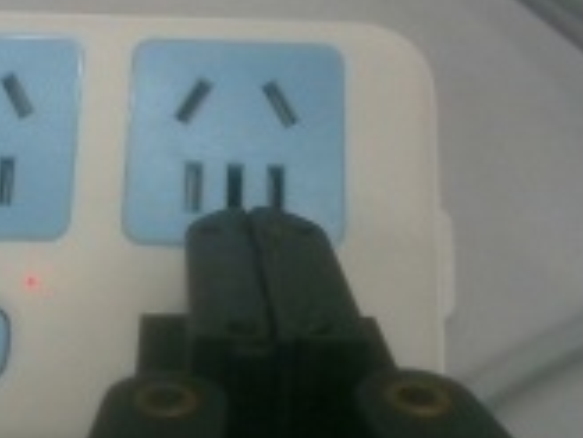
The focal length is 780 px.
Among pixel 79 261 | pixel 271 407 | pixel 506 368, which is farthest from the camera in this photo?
pixel 506 368

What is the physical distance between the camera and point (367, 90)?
0.419ft

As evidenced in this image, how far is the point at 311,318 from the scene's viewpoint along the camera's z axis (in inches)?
3.12

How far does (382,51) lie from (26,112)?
0.192 ft

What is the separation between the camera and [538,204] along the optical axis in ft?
0.520

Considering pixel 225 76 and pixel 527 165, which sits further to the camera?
pixel 527 165

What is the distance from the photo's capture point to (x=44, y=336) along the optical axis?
112 millimetres

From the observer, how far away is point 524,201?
159mm

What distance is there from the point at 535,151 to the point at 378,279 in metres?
0.058

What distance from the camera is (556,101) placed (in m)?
0.164

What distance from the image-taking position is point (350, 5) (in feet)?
0.538

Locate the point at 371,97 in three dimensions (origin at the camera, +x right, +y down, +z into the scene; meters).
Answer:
(0.012, -0.019, 0.127)

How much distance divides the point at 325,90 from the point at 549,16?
0.067 m

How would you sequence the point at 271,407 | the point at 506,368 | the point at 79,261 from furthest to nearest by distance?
1. the point at 506,368
2. the point at 79,261
3. the point at 271,407

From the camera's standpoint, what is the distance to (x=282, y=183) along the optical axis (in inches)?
4.79

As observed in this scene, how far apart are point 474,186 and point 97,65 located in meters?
0.078

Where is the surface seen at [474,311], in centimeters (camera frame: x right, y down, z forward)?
(3.4, 1.7, 15.2)

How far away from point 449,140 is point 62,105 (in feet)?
0.257

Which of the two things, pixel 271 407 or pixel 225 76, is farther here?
pixel 225 76

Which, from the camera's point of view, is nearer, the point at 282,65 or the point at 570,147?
the point at 282,65

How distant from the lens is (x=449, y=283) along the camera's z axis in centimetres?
14.8

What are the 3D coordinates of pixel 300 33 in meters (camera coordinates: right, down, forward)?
(0.001, -0.030, 0.128)

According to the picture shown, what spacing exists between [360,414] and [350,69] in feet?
0.233
